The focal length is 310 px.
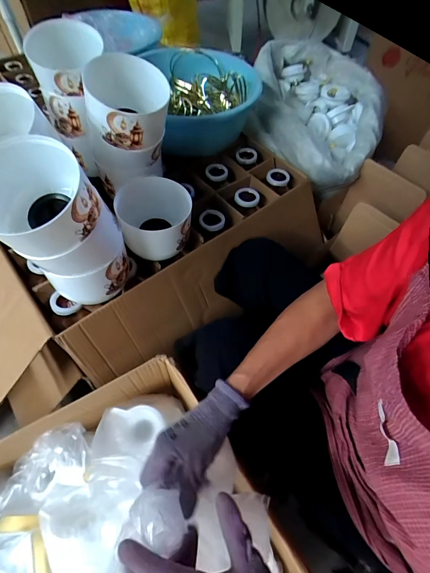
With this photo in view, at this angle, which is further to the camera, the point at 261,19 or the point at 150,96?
the point at 261,19

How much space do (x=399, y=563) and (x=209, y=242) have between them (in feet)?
1.85

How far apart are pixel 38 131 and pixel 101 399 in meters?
0.47

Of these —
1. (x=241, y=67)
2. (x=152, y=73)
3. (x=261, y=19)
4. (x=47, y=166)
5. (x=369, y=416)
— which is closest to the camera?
(x=369, y=416)

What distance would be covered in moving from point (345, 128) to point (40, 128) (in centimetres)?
89.7

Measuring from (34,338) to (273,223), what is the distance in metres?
0.56

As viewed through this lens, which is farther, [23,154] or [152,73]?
[152,73]

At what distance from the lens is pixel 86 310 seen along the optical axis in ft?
1.98

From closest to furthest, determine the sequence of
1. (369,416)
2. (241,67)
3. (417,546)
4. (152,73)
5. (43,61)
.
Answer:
(417,546), (369,416), (152,73), (43,61), (241,67)

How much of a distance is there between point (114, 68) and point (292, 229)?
0.49 meters

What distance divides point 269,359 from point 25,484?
48.9cm

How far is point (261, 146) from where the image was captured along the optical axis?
0.91m

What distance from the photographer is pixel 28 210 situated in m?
0.46

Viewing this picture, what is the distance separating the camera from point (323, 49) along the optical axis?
99.4cm

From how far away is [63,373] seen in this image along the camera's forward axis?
72.5 cm

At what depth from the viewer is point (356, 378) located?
1.524 ft

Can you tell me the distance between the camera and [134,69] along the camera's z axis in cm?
54.1

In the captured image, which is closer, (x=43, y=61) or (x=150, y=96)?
(x=150, y=96)

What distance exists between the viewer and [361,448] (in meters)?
0.37

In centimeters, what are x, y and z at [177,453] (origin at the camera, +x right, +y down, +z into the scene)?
(-4.1, 18.5, 34.5)

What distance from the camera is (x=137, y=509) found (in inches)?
11.46

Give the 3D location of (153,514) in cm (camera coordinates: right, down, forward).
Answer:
(-5.4, 20.0, 27.2)

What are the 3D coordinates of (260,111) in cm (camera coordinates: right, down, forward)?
(13.0, -50.3, 89.4)
